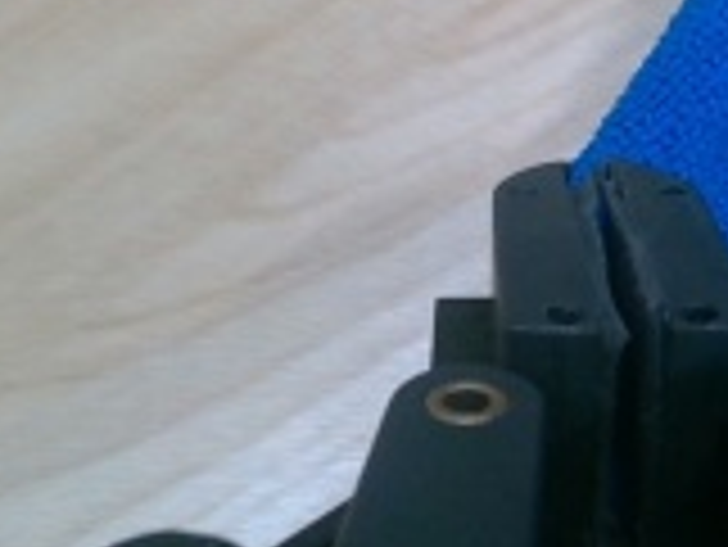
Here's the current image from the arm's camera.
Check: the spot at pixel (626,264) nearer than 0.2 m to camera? yes
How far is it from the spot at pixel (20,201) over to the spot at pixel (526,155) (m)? about 0.064 m
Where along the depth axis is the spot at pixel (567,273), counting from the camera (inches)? about 3.3 in
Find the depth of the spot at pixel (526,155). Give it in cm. about 12.6 cm
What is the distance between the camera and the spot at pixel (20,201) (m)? about 0.127 m
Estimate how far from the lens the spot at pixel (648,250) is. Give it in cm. about 8.5 cm
